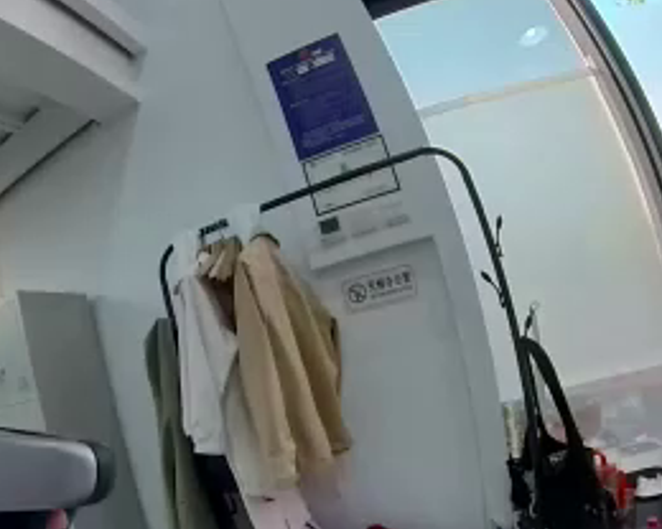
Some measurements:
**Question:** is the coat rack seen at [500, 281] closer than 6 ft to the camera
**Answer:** yes

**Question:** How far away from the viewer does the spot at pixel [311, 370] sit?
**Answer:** 4 ft

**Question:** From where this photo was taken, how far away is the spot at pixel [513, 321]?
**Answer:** 4 ft

